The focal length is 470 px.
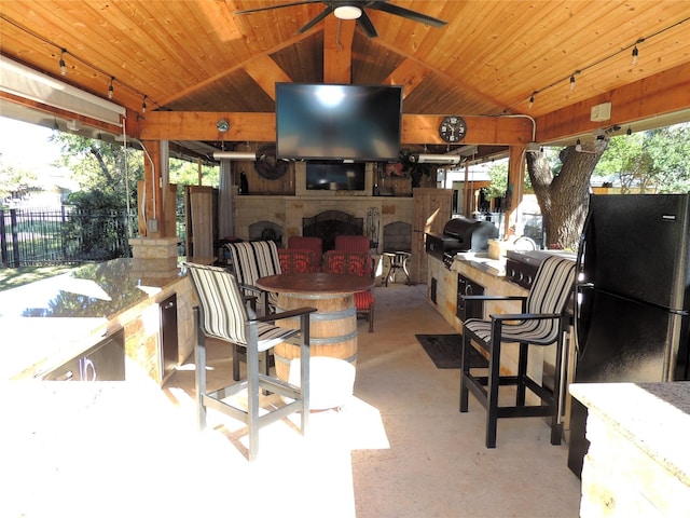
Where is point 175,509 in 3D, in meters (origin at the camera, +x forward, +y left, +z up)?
(1.09, 0.40, -0.59)

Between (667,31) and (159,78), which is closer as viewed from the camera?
(667,31)

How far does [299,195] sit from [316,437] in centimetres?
703

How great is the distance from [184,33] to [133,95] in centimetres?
106

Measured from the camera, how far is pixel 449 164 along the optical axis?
28.3 ft

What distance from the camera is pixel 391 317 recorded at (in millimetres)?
5938

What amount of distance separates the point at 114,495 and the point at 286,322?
2.12m

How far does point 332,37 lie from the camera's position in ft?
14.9

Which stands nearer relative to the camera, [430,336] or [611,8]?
[611,8]

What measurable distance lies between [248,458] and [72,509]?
5.76 feet

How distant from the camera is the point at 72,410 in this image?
117 cm

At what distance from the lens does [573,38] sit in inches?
122

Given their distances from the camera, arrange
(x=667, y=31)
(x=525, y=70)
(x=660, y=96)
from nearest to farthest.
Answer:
1. (x=667, y=31)
2. (x=660, y=96)
3. (x=525, y=70)

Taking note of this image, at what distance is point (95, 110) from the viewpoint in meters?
3.72

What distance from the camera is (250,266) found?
418 cm

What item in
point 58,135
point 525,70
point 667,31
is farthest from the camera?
point 58,135

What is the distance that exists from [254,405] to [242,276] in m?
1.73

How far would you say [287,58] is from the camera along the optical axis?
543 centimetres

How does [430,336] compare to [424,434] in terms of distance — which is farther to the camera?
[430,336]

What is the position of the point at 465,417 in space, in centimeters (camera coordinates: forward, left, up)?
(320, -83, -109)

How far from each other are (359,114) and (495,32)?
1.31m

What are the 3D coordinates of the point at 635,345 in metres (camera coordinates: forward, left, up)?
(2.10, -1.31, -0.39)

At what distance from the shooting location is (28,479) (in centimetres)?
100
